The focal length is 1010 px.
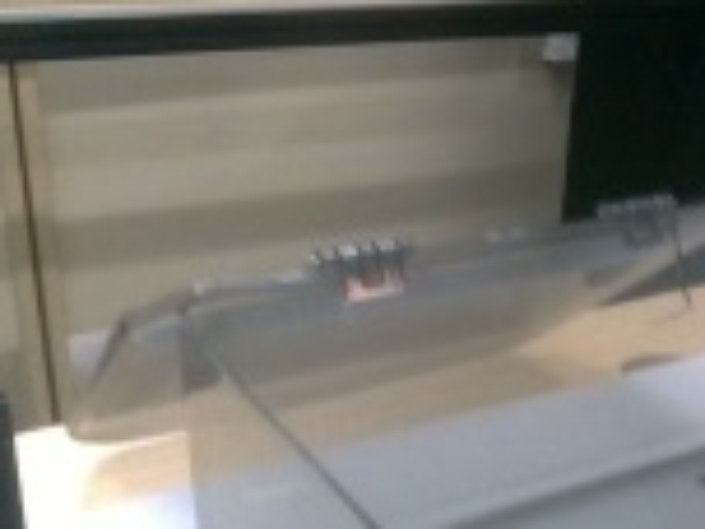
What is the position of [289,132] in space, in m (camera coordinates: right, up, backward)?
(-0.093, 0.199, -1.575)

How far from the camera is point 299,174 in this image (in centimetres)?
160.5

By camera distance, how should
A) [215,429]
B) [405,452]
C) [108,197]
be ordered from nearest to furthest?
1. [215,429]
2. [405,452]
3. [108,197]

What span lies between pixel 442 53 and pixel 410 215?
0.271 meters

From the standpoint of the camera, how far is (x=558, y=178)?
1.855 meters

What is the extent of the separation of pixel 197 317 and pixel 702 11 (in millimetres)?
1310

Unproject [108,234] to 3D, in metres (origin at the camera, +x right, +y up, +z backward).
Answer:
(-0.352, 0.041, -1.488)

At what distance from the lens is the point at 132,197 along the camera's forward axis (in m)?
1.490

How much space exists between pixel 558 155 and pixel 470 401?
1.573 meters

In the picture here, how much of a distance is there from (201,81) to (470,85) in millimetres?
467

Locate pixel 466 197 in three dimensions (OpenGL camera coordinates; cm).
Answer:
(20.1, 11.4, -177.0)

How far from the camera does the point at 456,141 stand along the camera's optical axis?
5.642ft

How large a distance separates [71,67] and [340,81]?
410 millimetres

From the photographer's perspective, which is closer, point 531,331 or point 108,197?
point 531,331

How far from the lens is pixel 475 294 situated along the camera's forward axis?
30.1 centimetres

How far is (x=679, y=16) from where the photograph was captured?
1.390 m

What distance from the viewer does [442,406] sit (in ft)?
1.025

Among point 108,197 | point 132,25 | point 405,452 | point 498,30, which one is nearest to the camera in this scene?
point 405,452

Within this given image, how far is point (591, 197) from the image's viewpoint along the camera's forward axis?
4.802 ft

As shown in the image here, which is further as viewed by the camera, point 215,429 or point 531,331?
point 531,331

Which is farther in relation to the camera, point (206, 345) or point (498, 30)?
point (498, 30)

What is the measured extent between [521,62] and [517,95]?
0.177 ft

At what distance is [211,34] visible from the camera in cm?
106.8
